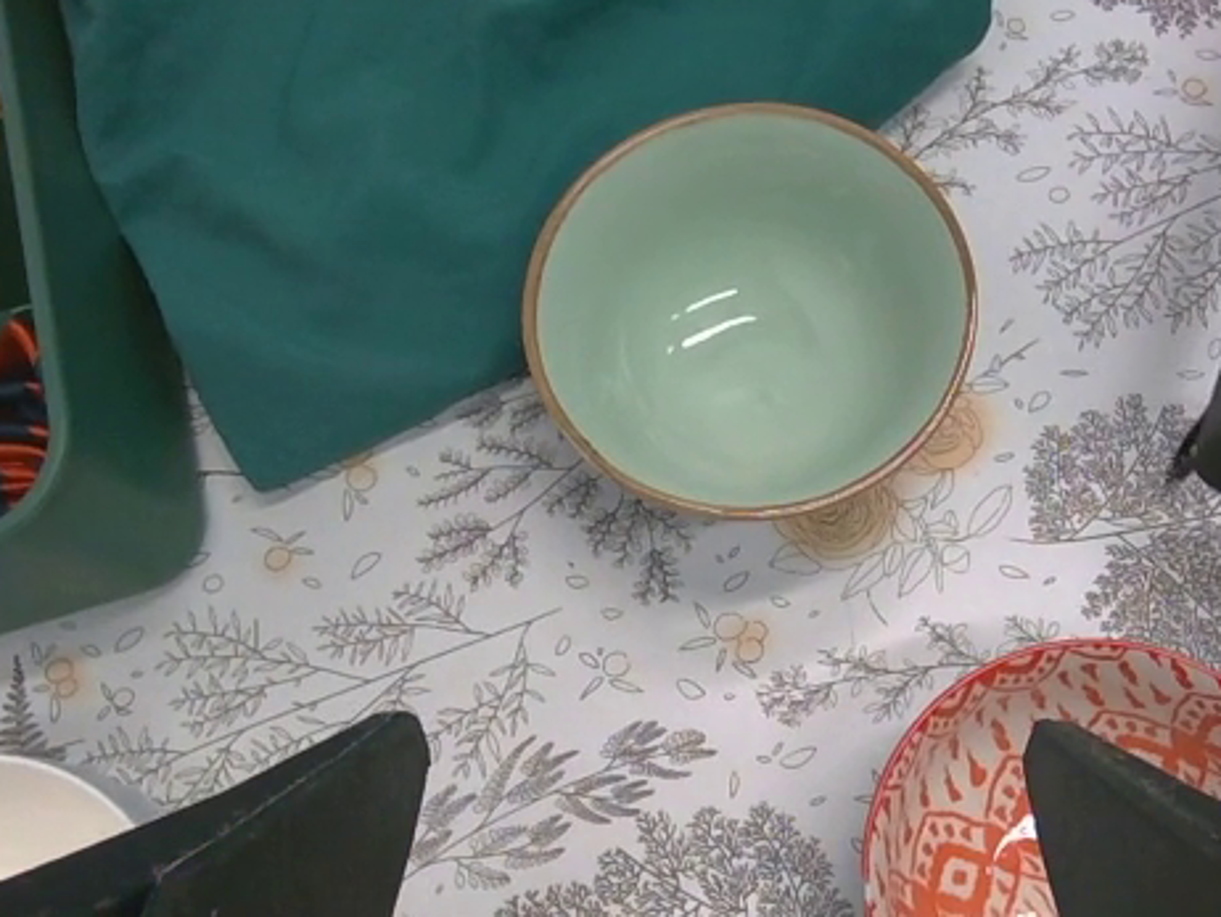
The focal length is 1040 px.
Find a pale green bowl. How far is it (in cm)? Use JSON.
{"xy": [749, 289], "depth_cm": 31.0}
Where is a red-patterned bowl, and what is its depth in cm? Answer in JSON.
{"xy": [960, 915], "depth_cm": 28.7}
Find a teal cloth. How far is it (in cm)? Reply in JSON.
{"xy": [334, 154], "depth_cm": 31.5}
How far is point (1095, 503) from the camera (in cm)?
32.2
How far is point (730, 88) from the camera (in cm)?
32.1
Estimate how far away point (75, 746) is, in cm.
32.5
